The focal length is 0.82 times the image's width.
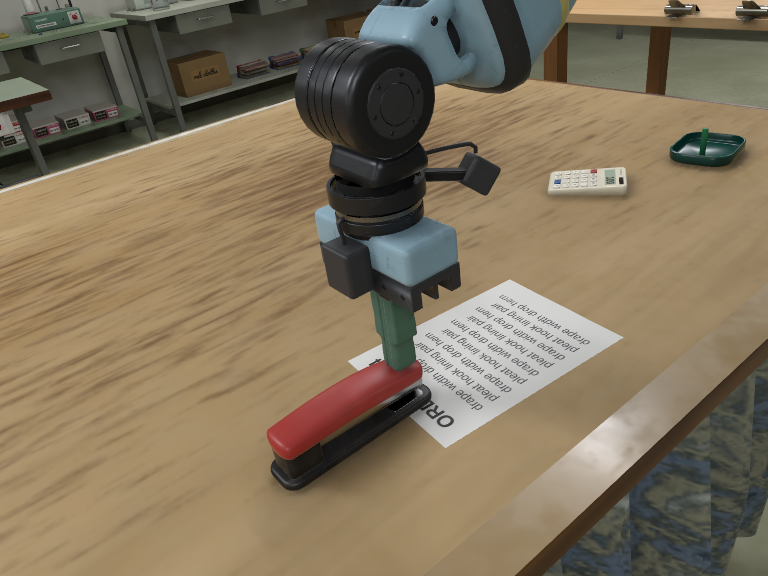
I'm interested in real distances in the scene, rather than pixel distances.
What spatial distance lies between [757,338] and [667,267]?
137mm

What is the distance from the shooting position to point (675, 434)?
492mm

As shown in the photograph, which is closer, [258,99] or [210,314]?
[210,314]

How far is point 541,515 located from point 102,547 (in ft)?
1.03

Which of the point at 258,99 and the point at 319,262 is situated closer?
the point at 319,262

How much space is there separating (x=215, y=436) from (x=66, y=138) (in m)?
4.80

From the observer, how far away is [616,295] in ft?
2.11

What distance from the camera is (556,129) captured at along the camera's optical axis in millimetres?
1095

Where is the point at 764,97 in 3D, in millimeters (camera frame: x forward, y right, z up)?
(3642, 2190, 1096)

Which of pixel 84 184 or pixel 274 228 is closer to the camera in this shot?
pixel 274 228

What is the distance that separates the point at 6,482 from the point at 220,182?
657 millimetres

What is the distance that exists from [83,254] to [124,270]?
107 millimetres

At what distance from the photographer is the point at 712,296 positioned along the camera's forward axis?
621 millimetres

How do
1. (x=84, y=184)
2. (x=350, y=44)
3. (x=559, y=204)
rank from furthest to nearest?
1. (x=84, y=184)
2. (x=559, y=204)
3. (x=350, y=44)

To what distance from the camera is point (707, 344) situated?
560 mm

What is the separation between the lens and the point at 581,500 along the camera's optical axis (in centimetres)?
43.7

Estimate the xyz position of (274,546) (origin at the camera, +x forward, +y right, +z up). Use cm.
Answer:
(43.8, -7.6, -17.9)

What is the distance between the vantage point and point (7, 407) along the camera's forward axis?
615mm

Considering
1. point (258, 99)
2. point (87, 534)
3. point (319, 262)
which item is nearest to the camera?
point (87, 534)

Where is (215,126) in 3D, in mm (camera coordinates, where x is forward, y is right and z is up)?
(1402, -373, 358)

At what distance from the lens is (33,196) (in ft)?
3.78

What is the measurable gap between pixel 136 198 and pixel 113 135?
4.21m

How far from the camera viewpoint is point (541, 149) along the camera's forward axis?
102.3cm
